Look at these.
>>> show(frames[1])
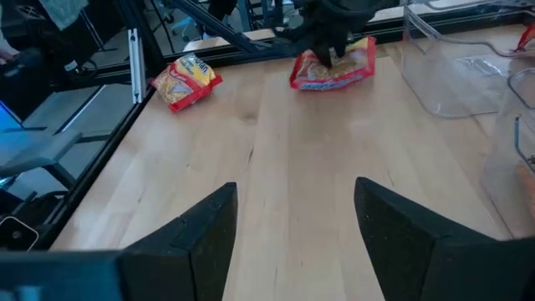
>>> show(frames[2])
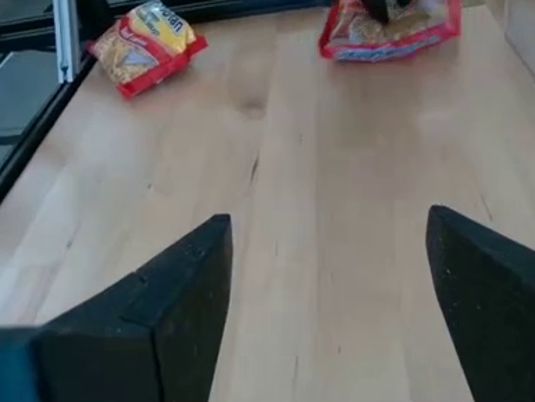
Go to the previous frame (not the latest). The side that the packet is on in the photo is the left.
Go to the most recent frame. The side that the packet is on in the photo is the left.
